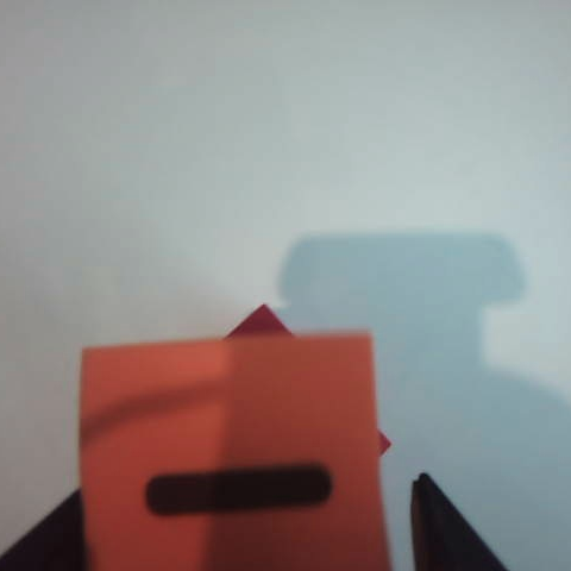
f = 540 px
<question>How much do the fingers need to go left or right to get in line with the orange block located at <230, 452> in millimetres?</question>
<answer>Left: 5 mm.</answer>
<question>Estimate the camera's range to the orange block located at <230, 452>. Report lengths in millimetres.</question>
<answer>89 mm.</answer>
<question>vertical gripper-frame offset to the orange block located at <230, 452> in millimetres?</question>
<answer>Up: 11 mm.</answer>
